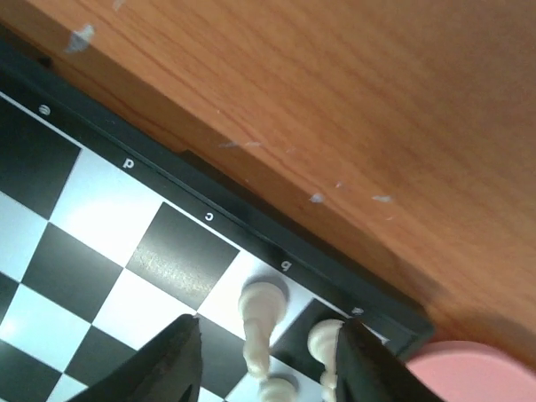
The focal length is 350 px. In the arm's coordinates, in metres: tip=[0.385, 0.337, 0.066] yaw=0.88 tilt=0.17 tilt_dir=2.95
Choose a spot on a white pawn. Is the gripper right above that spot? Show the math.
White pawn: at (263, 305)
Going straight down, the gripper lands at: (280, 282)
Offset right in the image: about -0.005 m
Offset up in the image: about -0.005 m
Image right, in the arm's axes = (cos(yaw), sin(yaw)) = (cos(0.88), sin(0.88)) = (0.637, 0.771)
Image up, in the arm's axes = (-sin(yaw), cos(yaw)) = (-0.771, 0.637)
Move = offset right * image right + offset up * image up = -0.005 * (0.637, 0.771) + (-0.005) * (-0.771, 0.637) = (0.001, -0.007) m
New position = tip + move = (0.385, 0.337) + (0.001, -0.007) = (0.386, 0.330) m
Length of the move = sqrt(0.001^2 + (-0.007)^2) = 0.007 m
Lined up (within 0.02 m)? 0.007 < 0.02, so yes
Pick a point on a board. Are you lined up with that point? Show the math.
Board: at (105, 248)
Going straight down, the gripper lands at: (280, 282)
Offset right in the image: about -0.064 m
Offset up in the image: about 0.011 m
Image right, in the arm's axes = (cos(yaw), sin(yaw)) = (cos(0.88), sin(0.88)) = (0.637, 0.771)
Image up, in the arm's axes = (-sin(yaw), cos(yaw)) = (-0.771, 0.637)
Move = offset right * image right + offset up * image up = -0.064 * (0.637, 0.771) + 0.011 * (-0.771, 0.637) = (-0.049, -0.042) m
New position = tip + move = (0.385, 0.337) + (-0.049, -0.042) = (0.336, 0.295) m
Length of the move = sqrt((-0.049)^2 + (-0.042)^2) = 0.065 m
Lined up (within 0.02 m)? 0.065 >= 0.02, so no
